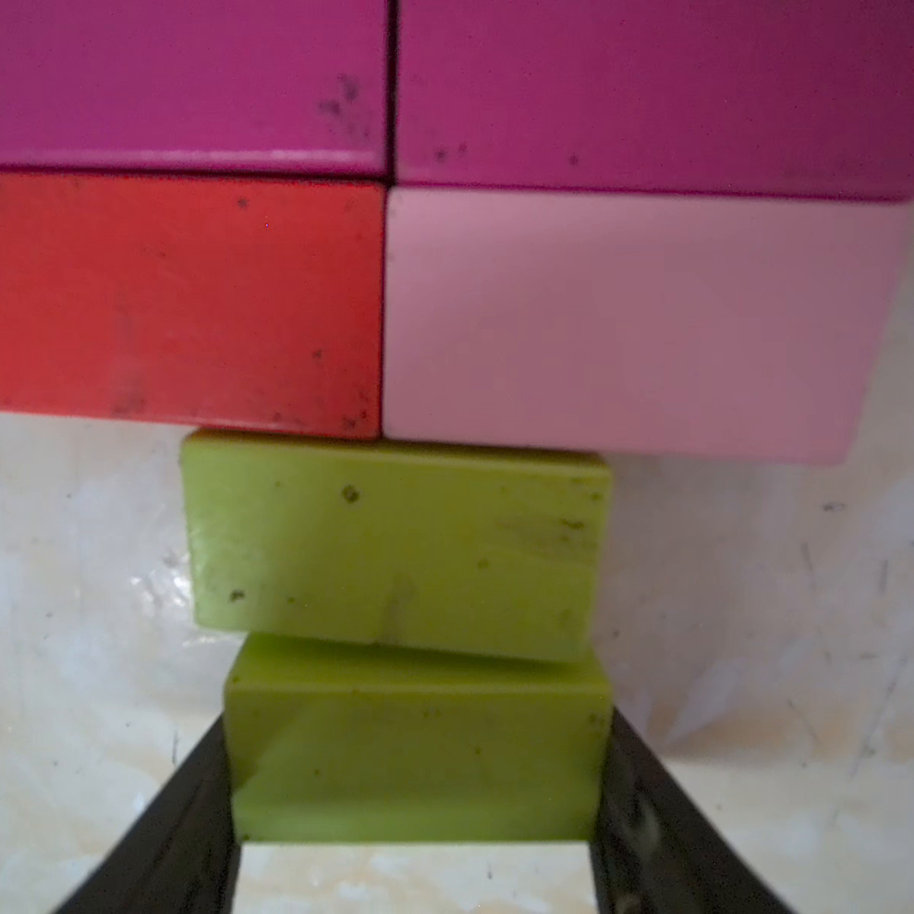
required jaw opening for the lime-green wooden block at (433, 547) ... 29mm.
the lime-green wooden block at (433, 547) overall length ... 59mm.
line length the red block at (154, 299) to the lime-green wooden block at (433, 547) ... 49mm.
